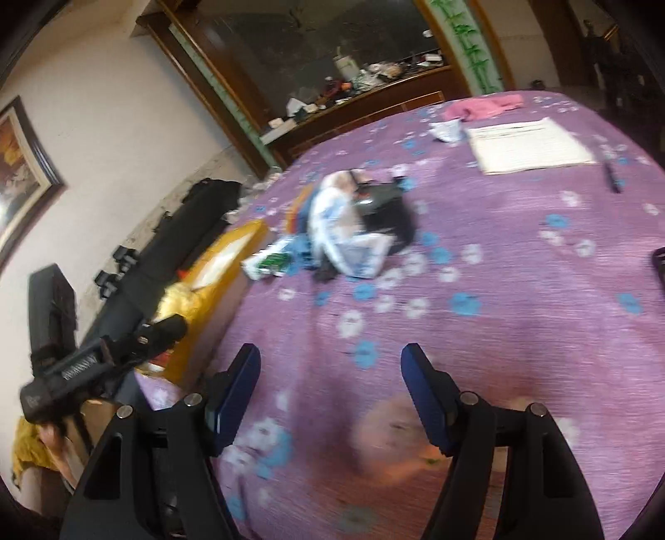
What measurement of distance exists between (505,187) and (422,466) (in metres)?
0.275

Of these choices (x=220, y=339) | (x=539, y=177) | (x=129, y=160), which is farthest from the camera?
(x=129, y=160)

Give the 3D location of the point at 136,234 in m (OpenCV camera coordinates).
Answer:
(-1.188, -0.276, 1.214)

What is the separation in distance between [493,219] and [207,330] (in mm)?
339

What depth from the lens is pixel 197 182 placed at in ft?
4.879

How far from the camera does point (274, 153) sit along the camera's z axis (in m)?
1.525

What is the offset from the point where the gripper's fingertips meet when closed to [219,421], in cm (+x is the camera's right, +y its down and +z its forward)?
(-3.6, 0.8, -6.4)

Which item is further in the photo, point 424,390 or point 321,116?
point 321,116

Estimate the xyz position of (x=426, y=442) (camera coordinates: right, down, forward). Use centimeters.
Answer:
(5.5, 9.3, 11.7)

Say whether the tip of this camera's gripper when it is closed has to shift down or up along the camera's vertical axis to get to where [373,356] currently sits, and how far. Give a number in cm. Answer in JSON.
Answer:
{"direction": "down", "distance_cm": 2.0}

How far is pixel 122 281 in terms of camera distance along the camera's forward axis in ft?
3.290

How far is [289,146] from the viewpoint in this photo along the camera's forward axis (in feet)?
4.720

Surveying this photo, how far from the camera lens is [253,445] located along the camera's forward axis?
0.163 metres

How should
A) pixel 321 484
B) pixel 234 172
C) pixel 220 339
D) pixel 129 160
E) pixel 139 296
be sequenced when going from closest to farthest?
pixel 321 484 → pixel 220 339 → pixel 139 296 → pixel 129 160 → pixel 234 172

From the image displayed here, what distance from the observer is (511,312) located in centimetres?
14.2

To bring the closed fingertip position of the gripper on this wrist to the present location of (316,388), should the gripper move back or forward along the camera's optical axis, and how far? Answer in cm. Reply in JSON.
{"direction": "forward", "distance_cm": 5.3}

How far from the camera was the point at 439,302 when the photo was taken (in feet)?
0.603

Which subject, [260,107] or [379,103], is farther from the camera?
[260,107]

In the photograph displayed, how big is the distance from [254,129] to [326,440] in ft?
5.814

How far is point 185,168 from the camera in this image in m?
1.485

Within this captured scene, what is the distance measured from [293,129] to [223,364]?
146.5 centimetres

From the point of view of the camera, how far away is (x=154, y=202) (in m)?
1.309

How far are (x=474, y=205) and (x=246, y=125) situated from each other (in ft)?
6.007

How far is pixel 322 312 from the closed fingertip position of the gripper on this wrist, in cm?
11.4

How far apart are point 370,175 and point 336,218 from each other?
18.5 centimetres

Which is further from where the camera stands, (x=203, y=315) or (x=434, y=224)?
(x=203, y=315)

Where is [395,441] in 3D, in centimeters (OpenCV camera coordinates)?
(3.8, 9.7, 12.7)
